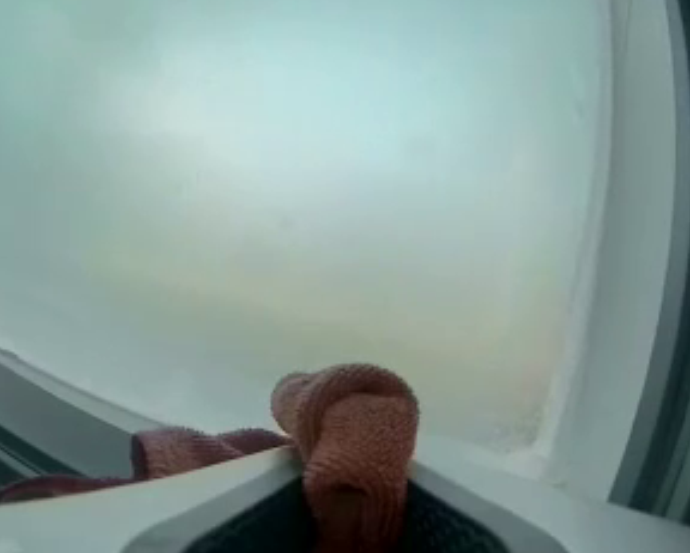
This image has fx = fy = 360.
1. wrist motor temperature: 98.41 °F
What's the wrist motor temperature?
98.41 °F
2. What's the depth of the point at (350, 436) in this frame? (in centimetres)
8.4 centimeters
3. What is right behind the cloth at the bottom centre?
a foggy, pale translucent pane
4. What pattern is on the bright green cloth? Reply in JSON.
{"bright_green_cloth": false, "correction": "the cloth is reddish-brown"}
5. Where along the depth axis is the point at (444, 518), counting from the camera? (in centimetres)
6.8 centimeters
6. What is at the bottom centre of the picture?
a bunched-up textured cloth
